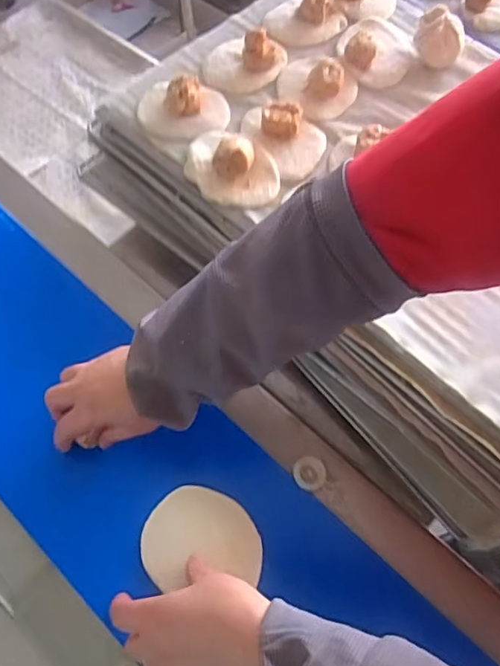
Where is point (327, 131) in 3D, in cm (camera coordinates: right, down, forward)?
(8.5, -22.0, 59.3)

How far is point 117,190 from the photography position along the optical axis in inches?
25.03

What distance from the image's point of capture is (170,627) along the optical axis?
0.394 meters

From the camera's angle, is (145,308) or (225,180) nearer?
(225,180)

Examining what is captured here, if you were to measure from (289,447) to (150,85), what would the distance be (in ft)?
1.441

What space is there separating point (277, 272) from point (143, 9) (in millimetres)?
1814

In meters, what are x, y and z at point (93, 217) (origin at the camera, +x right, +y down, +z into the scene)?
(-0.248, -0.184, 0.872)

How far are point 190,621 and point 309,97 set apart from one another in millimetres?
516

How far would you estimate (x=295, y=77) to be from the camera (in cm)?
62.7

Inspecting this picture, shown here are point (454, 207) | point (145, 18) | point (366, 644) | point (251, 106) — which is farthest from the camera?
point (145, 18)

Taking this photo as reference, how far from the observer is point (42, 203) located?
66.3 centimetres

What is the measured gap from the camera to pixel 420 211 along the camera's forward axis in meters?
0.296

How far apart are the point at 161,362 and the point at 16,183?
0.398 m

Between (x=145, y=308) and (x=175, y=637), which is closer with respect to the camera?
(x=175, y=637)

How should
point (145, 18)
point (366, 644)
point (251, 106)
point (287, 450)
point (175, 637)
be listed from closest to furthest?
1. point (366, 644)
2. point (175, 637)
3. point (287, 450)
4. point (251, 106)
5. point (145, 18)

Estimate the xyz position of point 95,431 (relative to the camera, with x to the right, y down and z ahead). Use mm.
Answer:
(-134, 86, 479)

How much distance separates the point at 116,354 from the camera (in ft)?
1.598

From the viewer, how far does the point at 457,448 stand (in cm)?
46.5

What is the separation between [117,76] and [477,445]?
88.5cm

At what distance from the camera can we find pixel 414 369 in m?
0.473

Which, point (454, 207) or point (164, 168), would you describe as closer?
point (454, 207)

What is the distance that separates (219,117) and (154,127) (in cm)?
7.2

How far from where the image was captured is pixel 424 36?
599mm
